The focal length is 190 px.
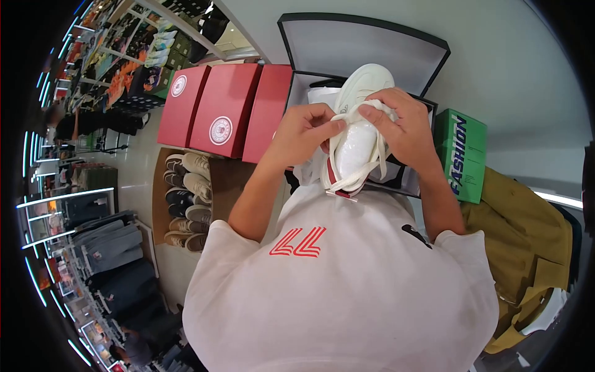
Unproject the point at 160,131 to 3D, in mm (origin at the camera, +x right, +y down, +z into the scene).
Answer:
(-624, -242, 601)

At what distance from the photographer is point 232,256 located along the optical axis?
29.2 centimetres

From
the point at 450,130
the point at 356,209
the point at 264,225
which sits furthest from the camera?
the point at 450,130

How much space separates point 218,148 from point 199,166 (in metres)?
0.445

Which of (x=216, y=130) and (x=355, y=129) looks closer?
(x=355, y=129)

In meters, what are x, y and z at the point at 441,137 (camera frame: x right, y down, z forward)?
(0.506, -0.193, 0.570)

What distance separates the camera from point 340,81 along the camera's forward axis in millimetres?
356

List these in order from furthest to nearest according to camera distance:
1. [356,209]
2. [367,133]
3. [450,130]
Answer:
[450,130]
[356,209]
[367,133]

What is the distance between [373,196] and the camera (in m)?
0.357

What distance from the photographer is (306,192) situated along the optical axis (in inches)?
18.37

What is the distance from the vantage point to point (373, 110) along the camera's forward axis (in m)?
0.224

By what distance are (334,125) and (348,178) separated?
3.07 inches

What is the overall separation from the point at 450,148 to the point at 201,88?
3.058 ft

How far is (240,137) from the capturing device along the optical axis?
56.8cm

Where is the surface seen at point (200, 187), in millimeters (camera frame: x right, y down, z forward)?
(-567, -5, 894)

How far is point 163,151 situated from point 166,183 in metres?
0.213

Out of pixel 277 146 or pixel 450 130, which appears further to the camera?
pixel 450 130

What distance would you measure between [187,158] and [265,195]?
88.8 cm

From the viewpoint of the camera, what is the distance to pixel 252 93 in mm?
532

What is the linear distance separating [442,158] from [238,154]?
72.0 centimetres

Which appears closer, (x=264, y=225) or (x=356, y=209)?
(x=356, y=209)

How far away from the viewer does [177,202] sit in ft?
3.518

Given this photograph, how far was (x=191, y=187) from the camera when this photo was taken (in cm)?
92.6
